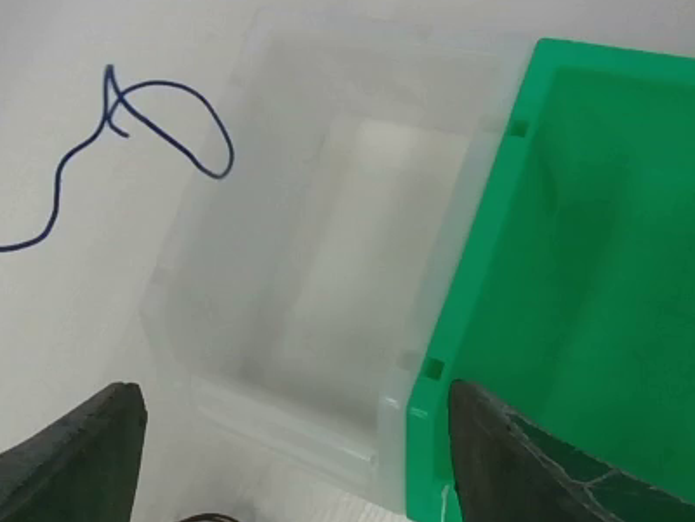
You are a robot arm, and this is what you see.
(1) Tell me the distance from the viewpoint to the spot at (6, 423). Answer in a sentence.
Solution: The distance from the camera to the spot at (6, 423) is 41.2 centimeters.
(2) checking depth order, the spot at (631, 439) or the spot at (204, 131) nearer the camera? Answer in a sentence.
Solution: From the camera's viewpoint, the closer of the spot at (631, 439) and the spot at (204, 131) is the spot at (631, 439).
(3) Need to know the nearer one: the spot at (33, 296) or the spot at (219, 378). Answer in a sentence.
Solution: Between the spot at (33, 296) and the spot at (219, 378), the one closer to the camera is the spot at (219, 378).
